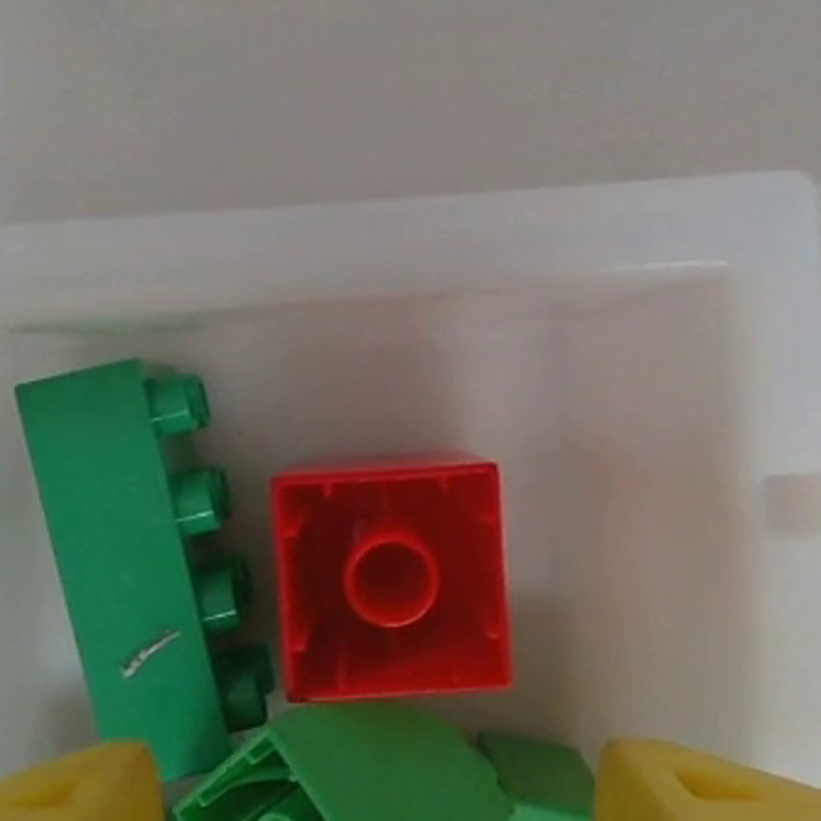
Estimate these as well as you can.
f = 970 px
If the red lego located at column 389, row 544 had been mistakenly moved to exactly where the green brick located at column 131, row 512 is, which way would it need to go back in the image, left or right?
right
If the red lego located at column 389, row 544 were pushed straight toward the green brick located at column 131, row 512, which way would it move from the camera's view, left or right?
left
